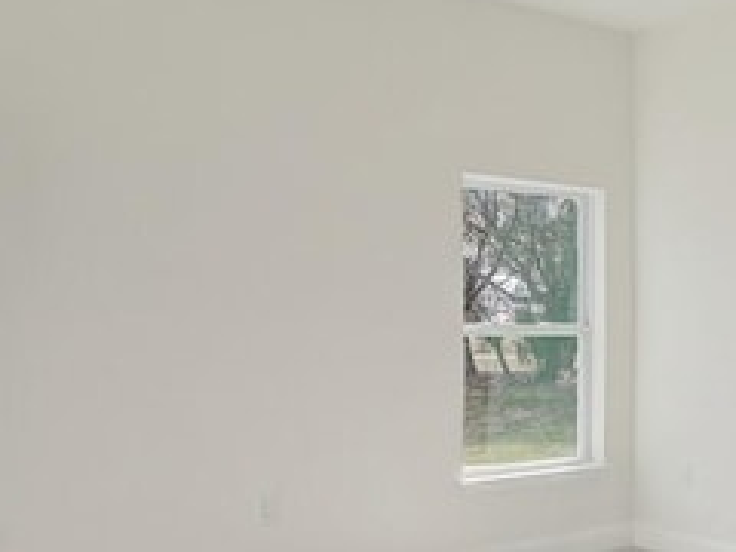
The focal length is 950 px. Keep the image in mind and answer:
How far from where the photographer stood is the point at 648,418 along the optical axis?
498cm

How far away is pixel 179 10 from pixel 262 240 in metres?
0.95

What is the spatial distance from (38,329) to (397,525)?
1.73m

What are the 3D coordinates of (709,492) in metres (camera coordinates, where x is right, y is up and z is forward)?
(1.73, -1.10, 4.56)

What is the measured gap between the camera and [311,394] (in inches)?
167

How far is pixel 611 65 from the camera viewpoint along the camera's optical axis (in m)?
5.11

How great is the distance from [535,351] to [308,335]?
1319 mm

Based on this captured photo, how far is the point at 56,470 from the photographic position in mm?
3783

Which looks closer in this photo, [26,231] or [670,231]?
[26,231]

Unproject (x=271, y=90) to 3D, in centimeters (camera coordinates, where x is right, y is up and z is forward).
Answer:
(-37, 77, 422)

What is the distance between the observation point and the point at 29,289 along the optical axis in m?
3.78

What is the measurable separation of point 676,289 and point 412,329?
145 cm

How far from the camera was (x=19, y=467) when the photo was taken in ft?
12.2

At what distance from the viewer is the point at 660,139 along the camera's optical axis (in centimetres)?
496

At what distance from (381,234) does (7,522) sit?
186cm

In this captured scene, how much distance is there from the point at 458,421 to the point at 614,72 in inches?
83.1

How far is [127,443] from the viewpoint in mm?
3901

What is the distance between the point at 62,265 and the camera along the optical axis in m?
3.83

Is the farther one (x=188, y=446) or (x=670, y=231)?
(x=670, y=231)

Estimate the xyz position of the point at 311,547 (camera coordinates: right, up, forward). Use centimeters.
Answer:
(-22, -118, 421)

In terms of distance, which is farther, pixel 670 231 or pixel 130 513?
pixel 670 231
